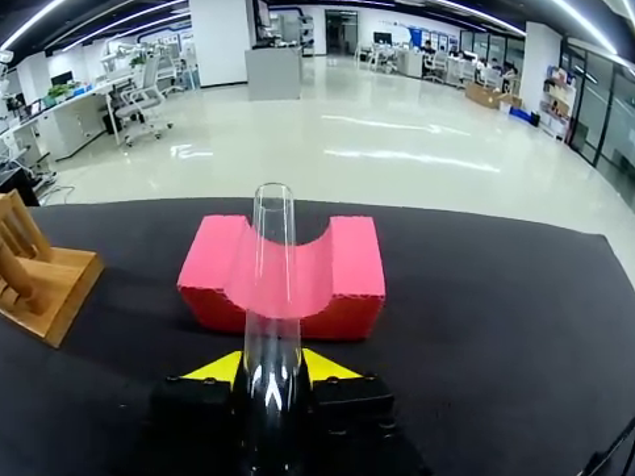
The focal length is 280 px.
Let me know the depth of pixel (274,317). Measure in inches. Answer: roughly 4.1in
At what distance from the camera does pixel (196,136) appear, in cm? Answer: roughly 240.0cm
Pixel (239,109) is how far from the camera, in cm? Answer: roughly 298.4cm
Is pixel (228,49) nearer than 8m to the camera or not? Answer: yes
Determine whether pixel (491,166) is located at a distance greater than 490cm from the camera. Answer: no
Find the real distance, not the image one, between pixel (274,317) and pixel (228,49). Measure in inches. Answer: roughly 199.6in
